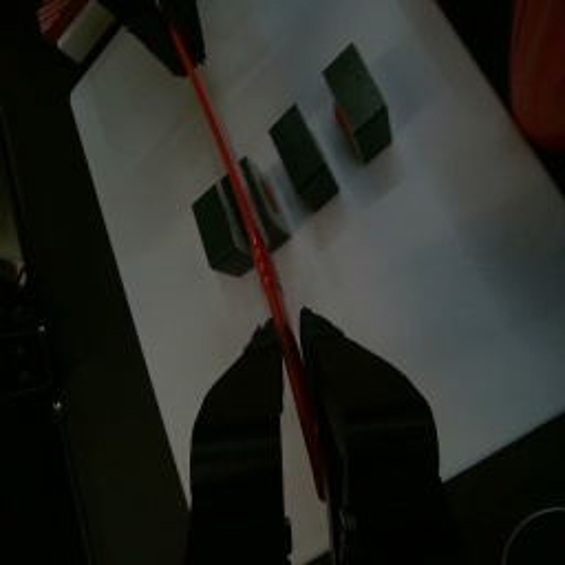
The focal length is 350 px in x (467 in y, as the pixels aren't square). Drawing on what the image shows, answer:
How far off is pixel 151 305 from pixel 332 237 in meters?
0.149

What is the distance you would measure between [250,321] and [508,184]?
0.168 meters

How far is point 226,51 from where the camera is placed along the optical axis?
0.270m

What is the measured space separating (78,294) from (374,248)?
26.0cm

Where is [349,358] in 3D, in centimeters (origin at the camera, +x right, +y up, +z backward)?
(1.7, -1.5, -9.3)

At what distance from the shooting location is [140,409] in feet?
0.891

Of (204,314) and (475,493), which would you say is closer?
(475,493)

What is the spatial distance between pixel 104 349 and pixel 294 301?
17.4 cm

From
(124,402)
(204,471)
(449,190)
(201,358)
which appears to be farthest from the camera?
(124,402)

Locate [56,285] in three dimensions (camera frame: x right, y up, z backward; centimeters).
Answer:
(-21.3, -0.2, -31.9)

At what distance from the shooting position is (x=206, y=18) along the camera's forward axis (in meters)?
0.281

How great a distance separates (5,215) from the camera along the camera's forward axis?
351mm

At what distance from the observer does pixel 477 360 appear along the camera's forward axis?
0.188m

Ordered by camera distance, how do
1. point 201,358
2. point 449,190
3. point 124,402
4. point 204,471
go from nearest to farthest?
point 204,471, point 449,190, point 201,358, point 124,402

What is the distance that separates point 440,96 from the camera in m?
0.209

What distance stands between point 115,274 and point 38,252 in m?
0.103

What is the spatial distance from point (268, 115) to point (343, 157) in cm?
6.3

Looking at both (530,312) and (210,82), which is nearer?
(530,312)

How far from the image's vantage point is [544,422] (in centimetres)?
17.4

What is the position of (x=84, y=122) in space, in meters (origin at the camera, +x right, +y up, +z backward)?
(-0.189, 0.114, -0.323)

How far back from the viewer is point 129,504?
268 mm

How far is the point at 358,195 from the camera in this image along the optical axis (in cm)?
22.1

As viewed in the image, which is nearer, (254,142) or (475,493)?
(475,493)
